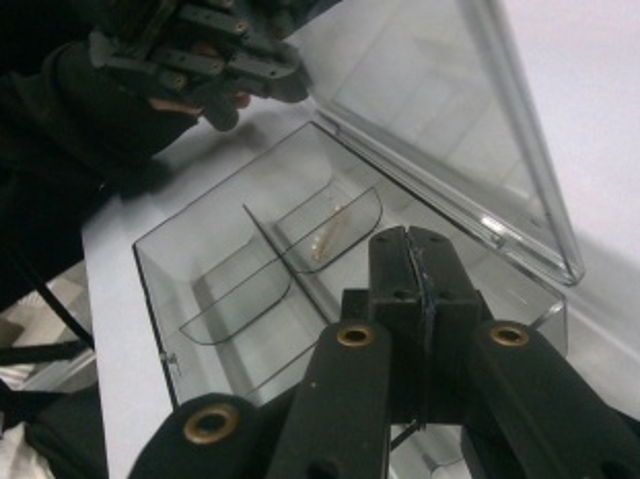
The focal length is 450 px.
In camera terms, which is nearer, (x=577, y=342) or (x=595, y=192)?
(x=577, y=342)

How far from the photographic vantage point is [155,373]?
0.806ft

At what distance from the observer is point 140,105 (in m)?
0.34

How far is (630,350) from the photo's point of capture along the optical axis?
14.7 cm

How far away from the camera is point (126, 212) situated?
38.9 cm

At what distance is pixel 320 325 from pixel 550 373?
0.16 meters

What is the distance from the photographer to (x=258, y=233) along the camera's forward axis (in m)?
0.29

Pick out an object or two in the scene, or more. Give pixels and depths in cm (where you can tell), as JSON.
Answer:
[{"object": "open box", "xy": [237, 266], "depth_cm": 27.5}, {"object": "lid", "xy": [441, 101]}]

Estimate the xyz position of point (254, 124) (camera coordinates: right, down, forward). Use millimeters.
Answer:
(-56, -100, 398)

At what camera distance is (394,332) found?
78mm

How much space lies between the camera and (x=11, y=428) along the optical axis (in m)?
0.35

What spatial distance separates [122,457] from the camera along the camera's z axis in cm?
21.8

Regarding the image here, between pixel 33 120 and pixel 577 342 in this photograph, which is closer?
pixel 577 342

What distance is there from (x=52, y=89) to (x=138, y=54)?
0.374 feet

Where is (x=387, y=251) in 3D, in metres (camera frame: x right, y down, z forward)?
(0.015, 0.003, 0.096)

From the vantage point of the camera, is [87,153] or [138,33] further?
[87,153]

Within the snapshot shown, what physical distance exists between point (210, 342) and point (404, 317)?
0.592ft

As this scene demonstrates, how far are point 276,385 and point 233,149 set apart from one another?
23.3cm
